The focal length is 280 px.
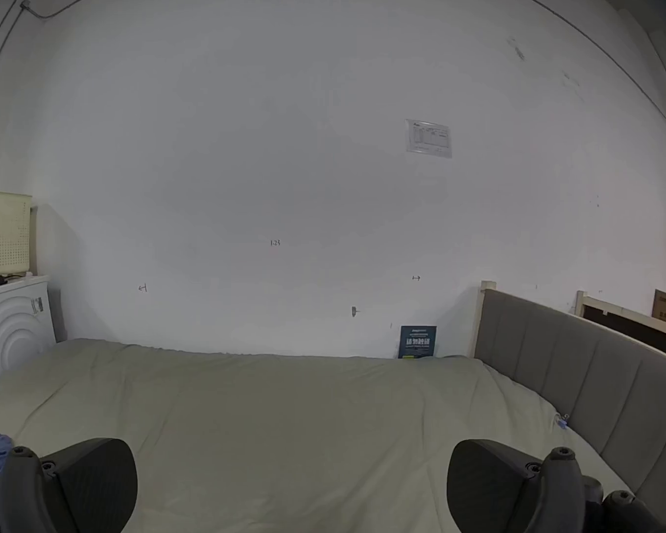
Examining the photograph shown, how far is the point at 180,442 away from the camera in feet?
1.557

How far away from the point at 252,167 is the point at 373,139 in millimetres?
532

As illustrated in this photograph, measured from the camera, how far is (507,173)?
47.61 inches

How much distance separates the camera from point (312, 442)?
549 millimetres

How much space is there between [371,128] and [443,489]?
4.206 ft

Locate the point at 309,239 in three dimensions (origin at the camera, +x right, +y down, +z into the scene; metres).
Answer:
(-0.097, -0.114, 1.157)

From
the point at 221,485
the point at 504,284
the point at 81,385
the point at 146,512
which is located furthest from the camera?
the point at 504,284

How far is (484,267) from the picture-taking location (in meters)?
1.229

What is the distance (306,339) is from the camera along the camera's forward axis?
1.177 metres

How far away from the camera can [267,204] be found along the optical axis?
3.717 feet

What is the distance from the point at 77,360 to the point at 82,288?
20.30 inches

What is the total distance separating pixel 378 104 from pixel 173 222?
1.063 meters

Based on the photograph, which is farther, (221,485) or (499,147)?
(499,147)

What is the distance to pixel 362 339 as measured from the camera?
1202mm

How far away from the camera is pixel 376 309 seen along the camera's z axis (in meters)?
1.201

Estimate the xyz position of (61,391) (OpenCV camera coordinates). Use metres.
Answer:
(-0.859, 0.367, 0.525)

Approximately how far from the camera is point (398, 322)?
121.3cm

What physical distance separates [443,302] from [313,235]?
2.172 feet

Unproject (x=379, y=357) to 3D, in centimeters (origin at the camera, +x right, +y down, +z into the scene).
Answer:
(22.1, 40.6, 121.3)

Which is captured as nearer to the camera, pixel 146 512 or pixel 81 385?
pixel 146 512

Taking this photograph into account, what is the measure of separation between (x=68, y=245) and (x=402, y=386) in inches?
68.96

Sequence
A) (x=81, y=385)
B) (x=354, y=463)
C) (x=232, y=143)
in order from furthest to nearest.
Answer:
(x=232, y=143) > (x=81, y=385) > (x=354, y=463)

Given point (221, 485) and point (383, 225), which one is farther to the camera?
point (383, 225)
